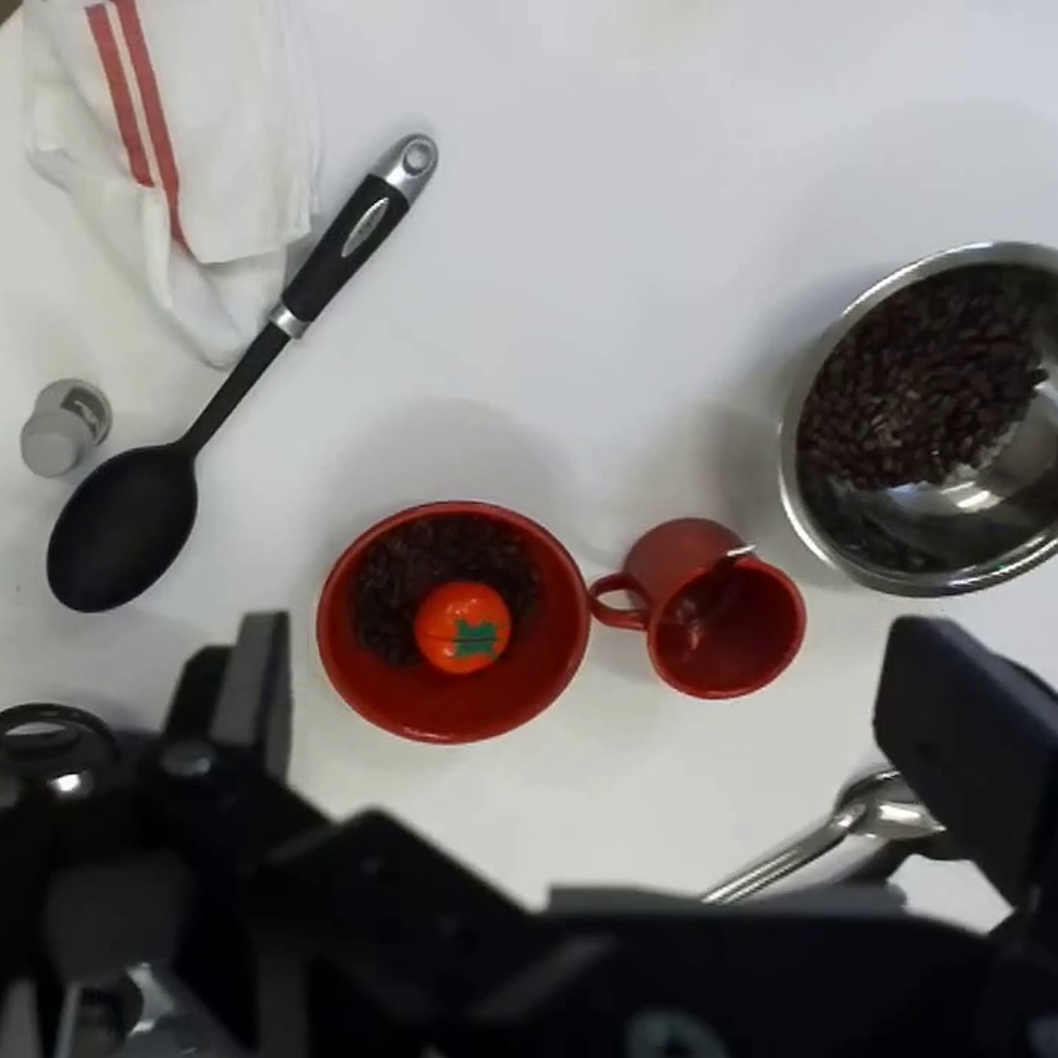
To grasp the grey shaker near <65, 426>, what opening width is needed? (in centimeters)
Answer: 4.2 cm
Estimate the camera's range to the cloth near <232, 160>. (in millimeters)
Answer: 579 mm
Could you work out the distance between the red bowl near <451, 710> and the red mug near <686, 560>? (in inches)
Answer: 6.8 in
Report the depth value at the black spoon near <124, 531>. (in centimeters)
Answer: 64.2 cm
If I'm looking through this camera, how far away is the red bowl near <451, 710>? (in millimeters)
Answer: 678 mm
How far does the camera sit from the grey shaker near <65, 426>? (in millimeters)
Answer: 596 mm
